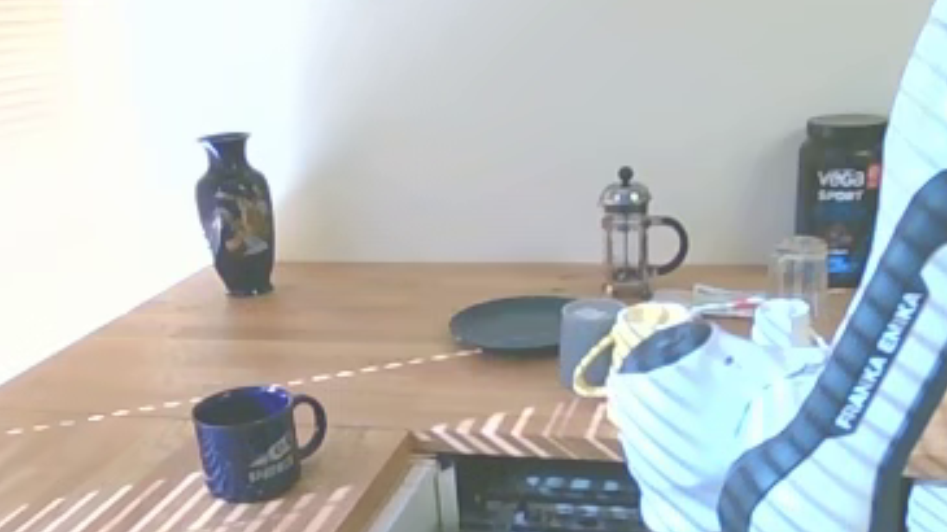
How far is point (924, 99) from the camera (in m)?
0.531
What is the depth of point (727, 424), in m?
0.678
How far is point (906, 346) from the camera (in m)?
0.532
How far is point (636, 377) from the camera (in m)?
0.677
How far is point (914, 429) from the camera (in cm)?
54.7
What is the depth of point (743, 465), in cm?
59.8
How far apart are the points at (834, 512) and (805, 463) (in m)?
0.031
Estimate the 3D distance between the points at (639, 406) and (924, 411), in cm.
18.8
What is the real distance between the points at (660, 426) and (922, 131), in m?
0.240
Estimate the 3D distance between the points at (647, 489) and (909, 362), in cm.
22.5
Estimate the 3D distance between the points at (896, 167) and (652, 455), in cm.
24.1
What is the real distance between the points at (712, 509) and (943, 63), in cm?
31.2
